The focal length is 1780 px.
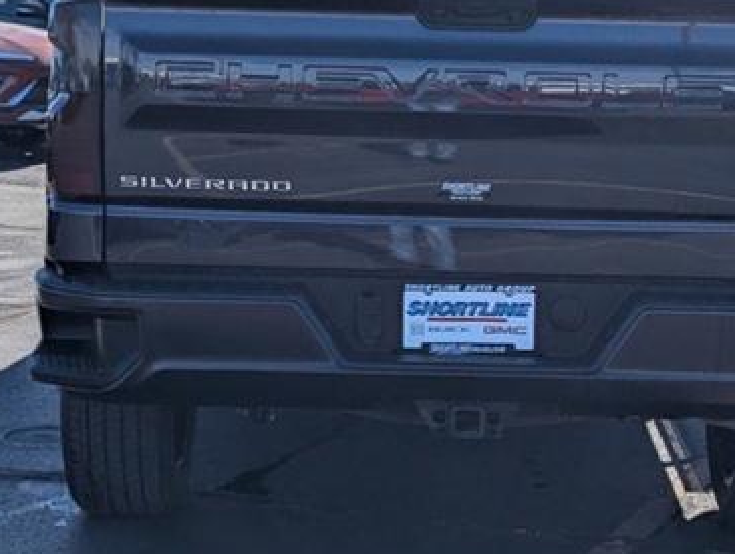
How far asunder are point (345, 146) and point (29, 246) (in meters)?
6.75

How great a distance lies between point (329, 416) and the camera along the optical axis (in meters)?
6.90

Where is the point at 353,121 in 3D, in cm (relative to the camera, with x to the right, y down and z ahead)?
(-4, -39, 443)

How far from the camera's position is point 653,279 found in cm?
448

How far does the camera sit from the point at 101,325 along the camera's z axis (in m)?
4.54

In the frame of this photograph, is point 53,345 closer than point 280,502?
Yes

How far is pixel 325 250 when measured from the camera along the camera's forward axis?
4.48 meters

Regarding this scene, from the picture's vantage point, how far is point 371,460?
6.37 metres

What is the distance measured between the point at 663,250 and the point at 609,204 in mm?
179

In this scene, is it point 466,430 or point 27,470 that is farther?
point 27,470

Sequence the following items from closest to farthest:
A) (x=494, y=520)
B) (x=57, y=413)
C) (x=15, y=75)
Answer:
1. (x=494, y=520)
2. (x=57, y=413)
3. (x=15, y=75)

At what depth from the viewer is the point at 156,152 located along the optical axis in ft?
14.6

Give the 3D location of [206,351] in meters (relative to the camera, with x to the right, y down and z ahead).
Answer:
(-0.41, 0.19, 4.52)

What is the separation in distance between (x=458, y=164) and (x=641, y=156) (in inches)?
18.1

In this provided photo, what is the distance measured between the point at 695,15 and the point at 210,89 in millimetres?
1225

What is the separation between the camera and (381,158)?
4.45 m

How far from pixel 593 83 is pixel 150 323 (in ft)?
4.14

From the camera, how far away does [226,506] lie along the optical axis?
575cm

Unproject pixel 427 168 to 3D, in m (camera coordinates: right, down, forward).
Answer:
(0.15, -0.27, 4.45)

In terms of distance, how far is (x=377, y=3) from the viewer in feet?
14.6

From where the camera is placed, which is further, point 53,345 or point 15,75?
point 15,75

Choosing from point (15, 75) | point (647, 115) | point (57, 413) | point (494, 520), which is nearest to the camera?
point (647, 115)

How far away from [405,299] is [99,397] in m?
0.85
